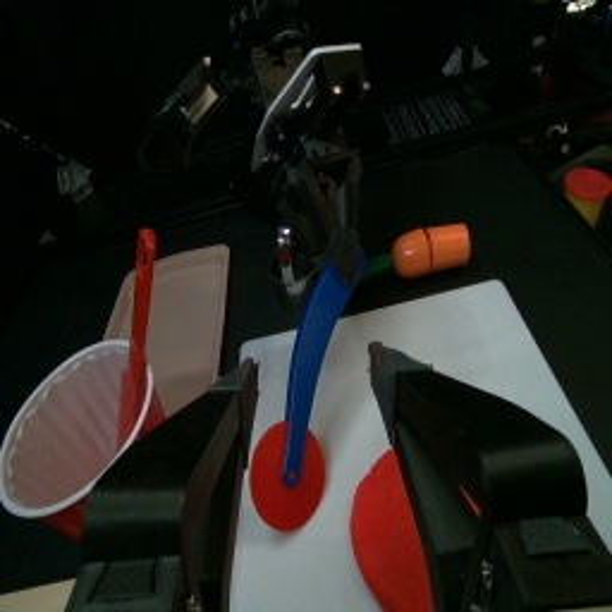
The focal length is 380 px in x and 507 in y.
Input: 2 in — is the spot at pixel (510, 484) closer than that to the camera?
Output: no
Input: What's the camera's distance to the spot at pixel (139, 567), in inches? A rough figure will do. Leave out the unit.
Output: 3
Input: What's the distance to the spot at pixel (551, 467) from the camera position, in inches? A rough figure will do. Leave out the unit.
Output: 3
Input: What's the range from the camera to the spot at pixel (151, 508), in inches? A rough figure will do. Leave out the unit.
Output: 3
